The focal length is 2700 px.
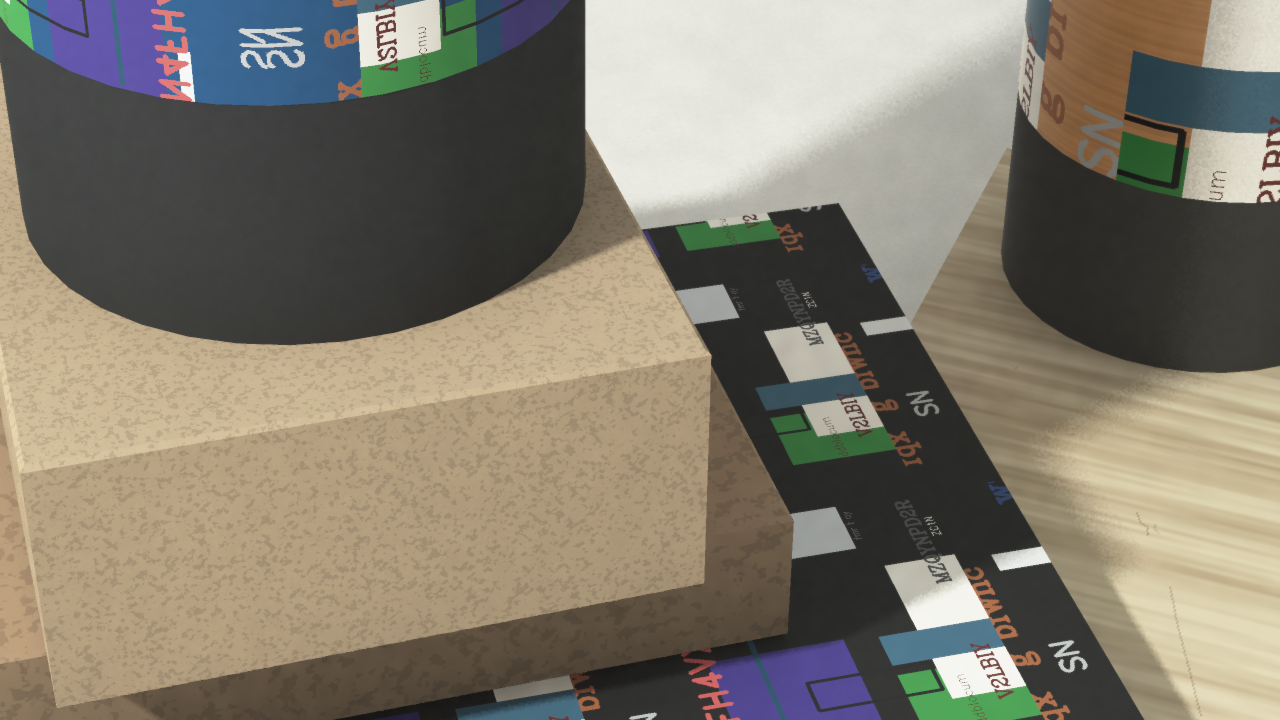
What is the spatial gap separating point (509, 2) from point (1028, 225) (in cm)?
19.6

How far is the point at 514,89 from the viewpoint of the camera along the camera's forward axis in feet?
1.261

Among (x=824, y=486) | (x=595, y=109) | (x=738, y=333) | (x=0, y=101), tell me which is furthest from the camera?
(x=595, y=109)

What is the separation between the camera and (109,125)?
1.231ft

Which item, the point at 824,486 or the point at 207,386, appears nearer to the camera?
the point at 207,386

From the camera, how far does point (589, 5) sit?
66.0 centimetres

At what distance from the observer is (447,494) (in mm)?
391

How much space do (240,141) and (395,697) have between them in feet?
0.338

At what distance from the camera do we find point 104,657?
0.389 meters

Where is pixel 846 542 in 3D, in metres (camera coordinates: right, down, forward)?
(0.036, 0.031, 0.465)

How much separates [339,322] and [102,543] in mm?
46

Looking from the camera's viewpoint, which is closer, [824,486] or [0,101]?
[0,101]

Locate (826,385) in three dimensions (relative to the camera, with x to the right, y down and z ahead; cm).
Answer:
(3.5, 0.5, 50.2)

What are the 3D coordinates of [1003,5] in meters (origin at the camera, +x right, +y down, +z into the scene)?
(0.089, -0.087, 0.662)

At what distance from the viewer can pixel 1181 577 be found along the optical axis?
48.5cm

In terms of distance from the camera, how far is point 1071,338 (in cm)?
54.4

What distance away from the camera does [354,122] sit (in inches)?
14.59

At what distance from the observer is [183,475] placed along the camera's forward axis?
0.375 m

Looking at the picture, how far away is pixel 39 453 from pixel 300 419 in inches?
1.41

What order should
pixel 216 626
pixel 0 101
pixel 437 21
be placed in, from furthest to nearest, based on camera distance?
pixel 0 101
pixel 216 626
pixel 437 21

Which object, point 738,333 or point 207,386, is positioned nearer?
point 207,386

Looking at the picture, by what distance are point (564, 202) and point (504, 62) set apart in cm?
3.5

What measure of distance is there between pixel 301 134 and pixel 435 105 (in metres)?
0.019
